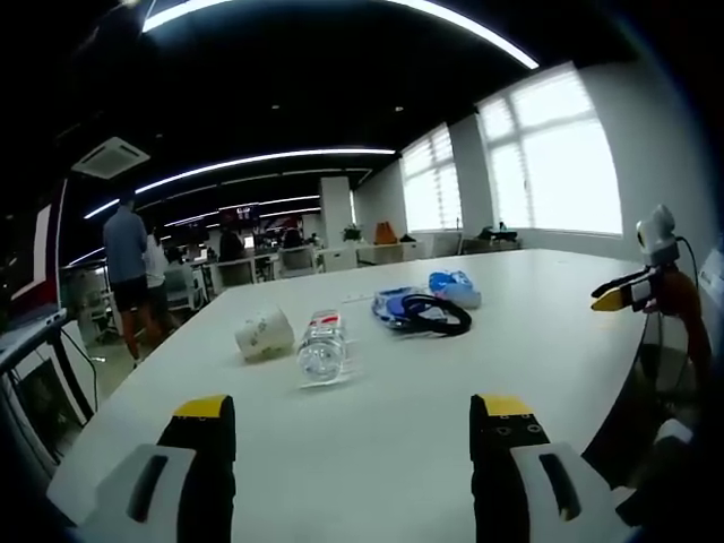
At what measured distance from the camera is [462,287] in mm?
467

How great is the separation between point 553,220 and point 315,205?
5225 mm

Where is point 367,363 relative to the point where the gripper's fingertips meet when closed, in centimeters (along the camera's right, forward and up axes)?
(1.3, 18.8, -5.3)

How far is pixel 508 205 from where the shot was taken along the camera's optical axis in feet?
8.58

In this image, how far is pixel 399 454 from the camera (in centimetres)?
15.7

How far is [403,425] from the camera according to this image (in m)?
0.19

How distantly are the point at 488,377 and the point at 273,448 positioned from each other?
241mm

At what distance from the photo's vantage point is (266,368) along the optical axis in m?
0.31

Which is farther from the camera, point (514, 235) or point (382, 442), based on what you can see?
point (514, 235)

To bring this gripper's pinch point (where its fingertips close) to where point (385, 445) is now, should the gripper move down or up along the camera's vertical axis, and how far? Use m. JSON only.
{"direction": "down", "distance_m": 0.082}

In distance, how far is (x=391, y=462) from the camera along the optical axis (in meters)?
0.15

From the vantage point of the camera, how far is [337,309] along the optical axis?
573 mm

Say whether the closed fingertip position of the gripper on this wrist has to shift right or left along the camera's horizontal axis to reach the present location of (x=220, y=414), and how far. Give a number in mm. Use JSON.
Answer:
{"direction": "left", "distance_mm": 55}

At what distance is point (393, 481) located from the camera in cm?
13.1

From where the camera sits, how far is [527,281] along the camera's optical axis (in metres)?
0.64

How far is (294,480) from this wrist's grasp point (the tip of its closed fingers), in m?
0.11

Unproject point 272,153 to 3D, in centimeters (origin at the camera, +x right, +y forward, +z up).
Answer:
(-169.2, 391.3, 260.2)

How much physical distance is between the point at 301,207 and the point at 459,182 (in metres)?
3.83

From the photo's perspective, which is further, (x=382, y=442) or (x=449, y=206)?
(x=449, y=206)

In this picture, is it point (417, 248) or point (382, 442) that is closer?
point (382, 442)

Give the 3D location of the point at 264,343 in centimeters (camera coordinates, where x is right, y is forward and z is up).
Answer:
(-14.1, 33.0, -8.3)

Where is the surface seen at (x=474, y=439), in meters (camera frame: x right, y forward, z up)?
(0.044, 0.070, -0.058)

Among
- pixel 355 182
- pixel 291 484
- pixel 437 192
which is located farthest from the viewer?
pixel 355 182

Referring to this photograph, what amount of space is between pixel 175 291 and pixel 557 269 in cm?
376.1

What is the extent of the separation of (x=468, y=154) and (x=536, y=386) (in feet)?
12.78

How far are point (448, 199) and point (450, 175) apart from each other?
0.43 meters

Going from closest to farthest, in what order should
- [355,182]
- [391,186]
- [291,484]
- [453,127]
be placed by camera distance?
[291,484] → [453,127] → [391,186] → [355,182]
